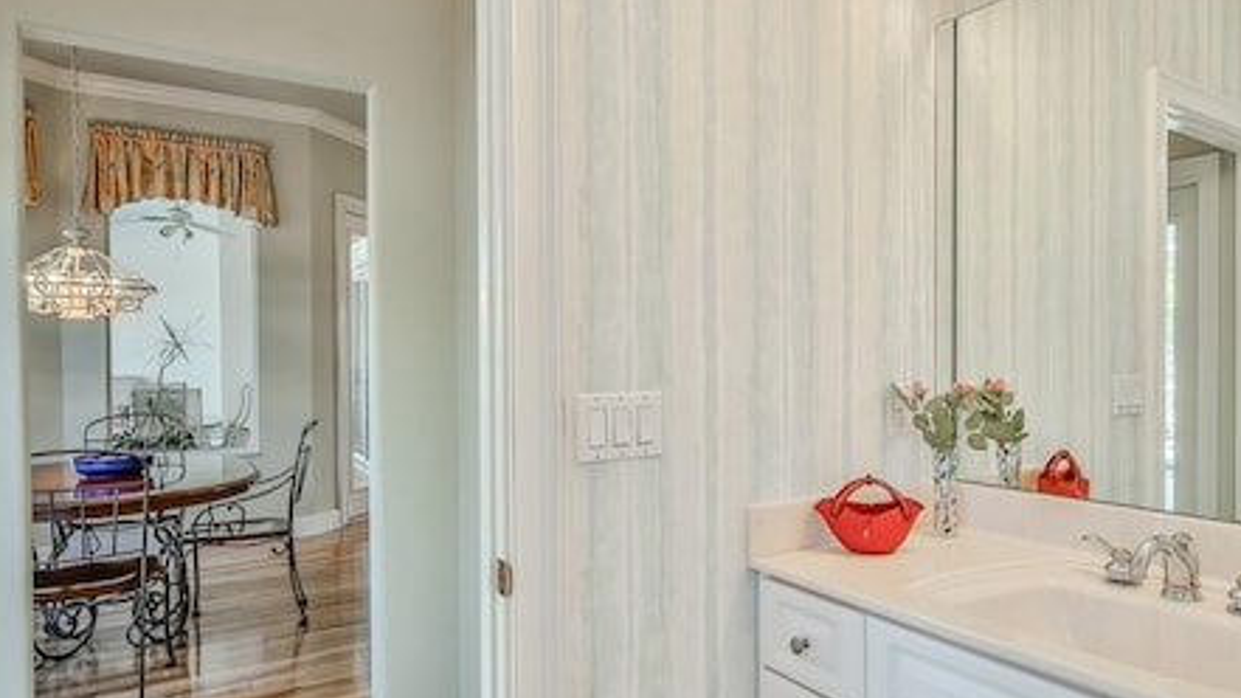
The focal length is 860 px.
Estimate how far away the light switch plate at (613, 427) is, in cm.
147.4
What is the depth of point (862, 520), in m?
1.677
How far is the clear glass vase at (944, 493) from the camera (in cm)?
188.2
